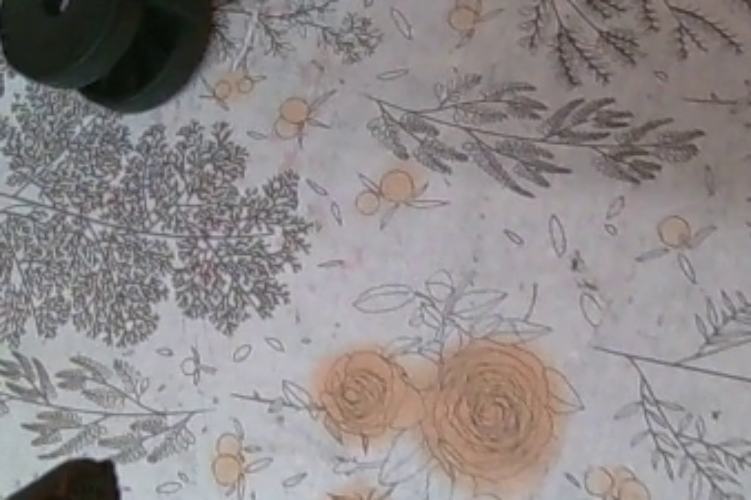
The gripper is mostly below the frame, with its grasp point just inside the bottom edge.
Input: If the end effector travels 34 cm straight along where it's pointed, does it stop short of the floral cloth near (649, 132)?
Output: No.
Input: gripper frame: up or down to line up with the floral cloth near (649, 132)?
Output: Down.
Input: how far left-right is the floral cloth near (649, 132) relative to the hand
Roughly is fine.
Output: 7 cm to the right.
